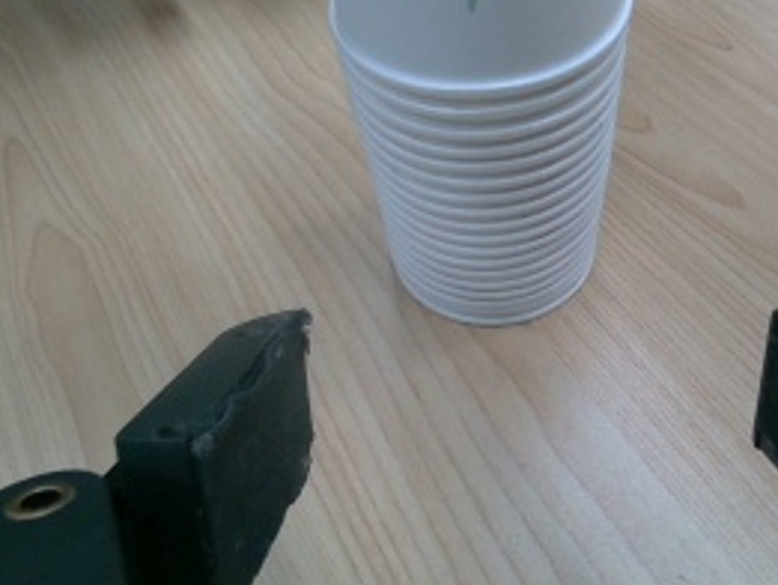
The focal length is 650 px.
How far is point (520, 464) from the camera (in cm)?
19.0
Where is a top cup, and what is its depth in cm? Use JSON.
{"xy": [475, 25], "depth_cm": 12.7}
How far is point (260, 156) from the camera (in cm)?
26.5
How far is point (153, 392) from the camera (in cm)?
21.0
